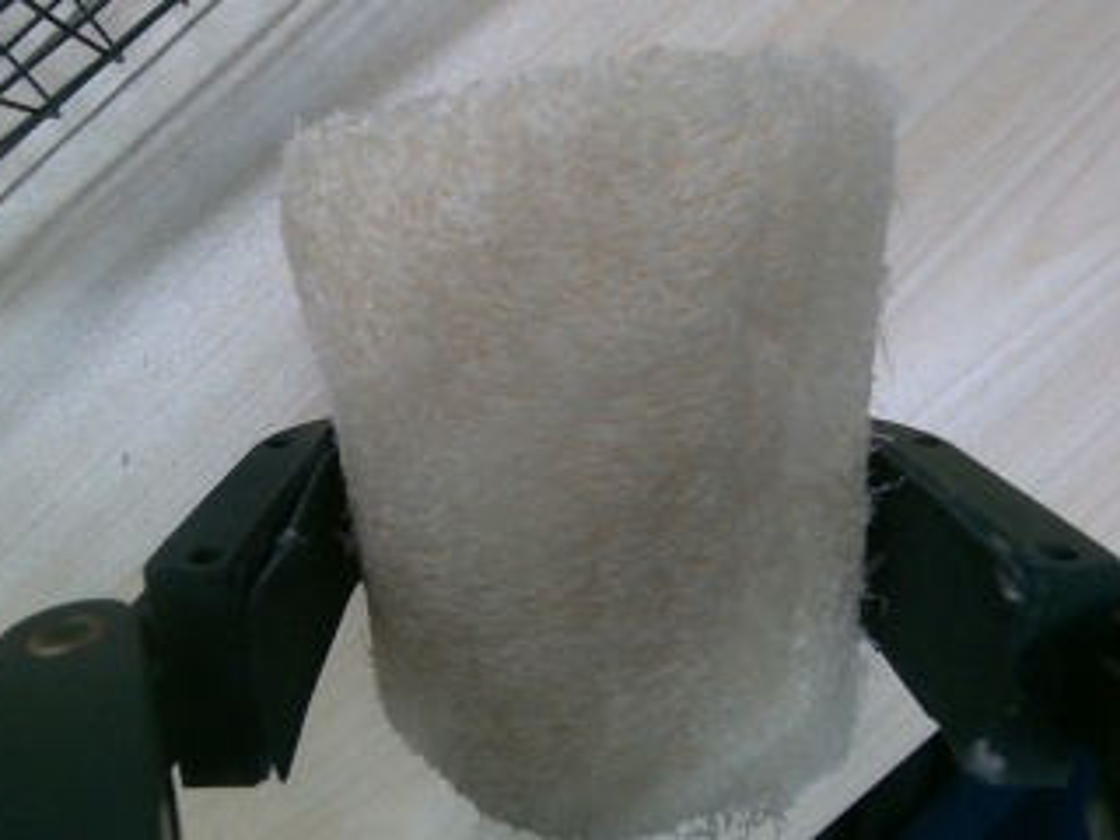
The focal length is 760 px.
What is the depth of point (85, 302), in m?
0.127
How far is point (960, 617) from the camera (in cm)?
7.3
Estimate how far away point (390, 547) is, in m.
0.077
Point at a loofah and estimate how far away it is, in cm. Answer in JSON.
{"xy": [586, 236], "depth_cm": 6.0}
